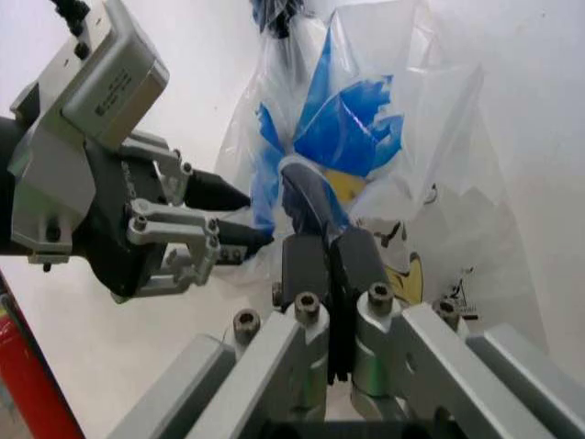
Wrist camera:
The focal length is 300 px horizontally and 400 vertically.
depth to the spot at pixel <523, 166> = 32.9 cm
less depth (the spot at pixel <472, 181> vs the spot at pixel <171, 330>) = the spot at pixel <472, 181>
viewer distance to the spot at pixel <493, 108> = 32.4 cm
estimated depth of the spot at pixel <548, 124> = 31.3 cm
depth to the spot at pixel <448, 200> = 35.5 cm
measured distance the spot at pixel <493, 108> to the spot at pixel <448, 200> = 8.7 cm
